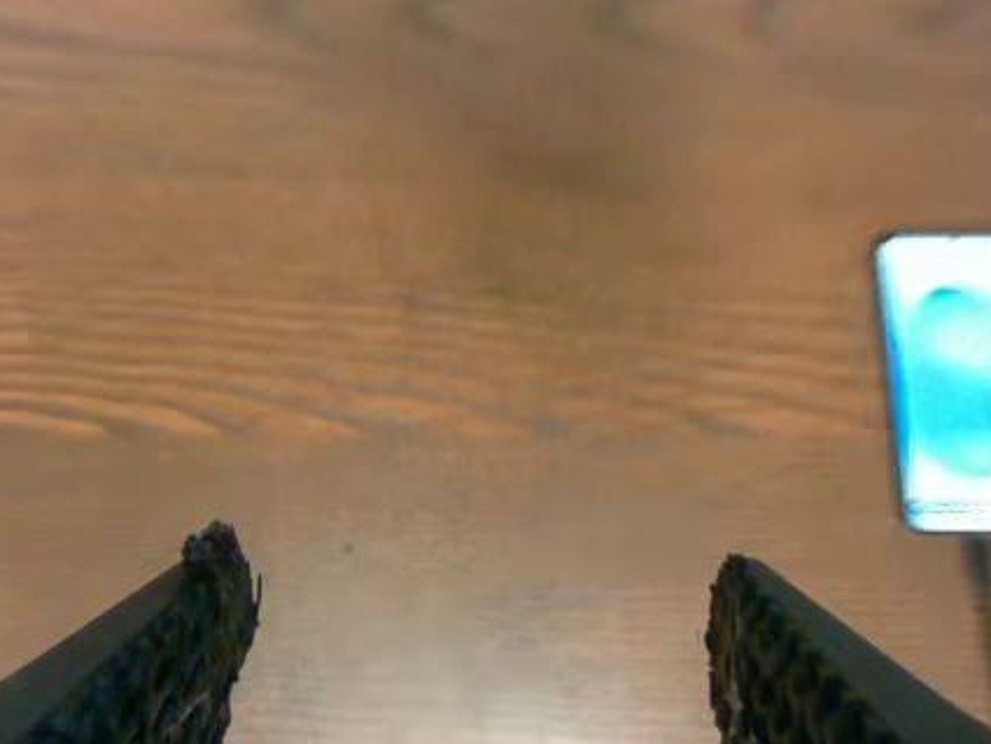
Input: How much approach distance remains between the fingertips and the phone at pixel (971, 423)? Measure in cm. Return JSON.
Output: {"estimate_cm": 25.8}
